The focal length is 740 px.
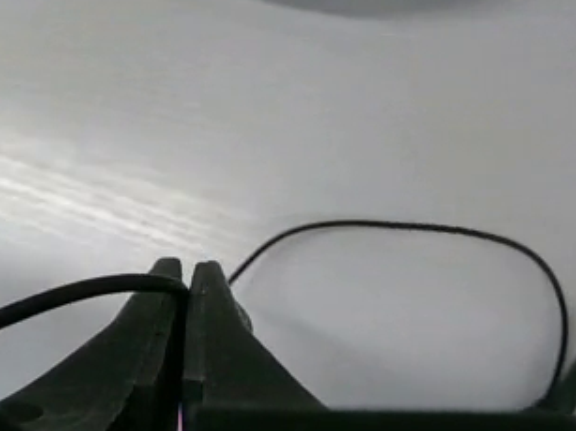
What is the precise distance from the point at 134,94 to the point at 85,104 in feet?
0.074

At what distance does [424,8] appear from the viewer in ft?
1.069

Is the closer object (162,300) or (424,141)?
(162,300)

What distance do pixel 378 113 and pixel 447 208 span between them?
5.0cm

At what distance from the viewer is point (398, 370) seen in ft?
1.009

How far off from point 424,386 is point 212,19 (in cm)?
18.1

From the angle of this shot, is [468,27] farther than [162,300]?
Yes

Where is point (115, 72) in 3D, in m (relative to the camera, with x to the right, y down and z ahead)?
(-0.078, -0.065, 0.324)

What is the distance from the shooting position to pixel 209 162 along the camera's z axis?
1.045 feet

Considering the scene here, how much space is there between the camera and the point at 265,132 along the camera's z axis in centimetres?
32.0

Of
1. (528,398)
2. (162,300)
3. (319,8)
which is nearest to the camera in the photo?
(162,300)

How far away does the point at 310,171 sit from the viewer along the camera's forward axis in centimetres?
31.8

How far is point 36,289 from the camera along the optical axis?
0.313 meters

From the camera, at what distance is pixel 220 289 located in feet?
0.413

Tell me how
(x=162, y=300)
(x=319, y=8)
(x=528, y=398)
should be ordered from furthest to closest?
(x=319, y=8), (x=528, y=398), (x=162, y=300)

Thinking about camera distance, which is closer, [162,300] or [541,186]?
[162,300]

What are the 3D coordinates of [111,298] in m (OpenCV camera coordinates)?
(-0.076, 0.036, 0.312)

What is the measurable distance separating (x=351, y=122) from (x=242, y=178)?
0.173 ft

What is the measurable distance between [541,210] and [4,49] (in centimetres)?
24.6

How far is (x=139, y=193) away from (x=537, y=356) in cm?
17.7

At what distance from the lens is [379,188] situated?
1.038ft

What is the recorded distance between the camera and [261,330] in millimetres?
310

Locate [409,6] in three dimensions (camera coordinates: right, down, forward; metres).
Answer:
(0.053, -0.092, 0.326)
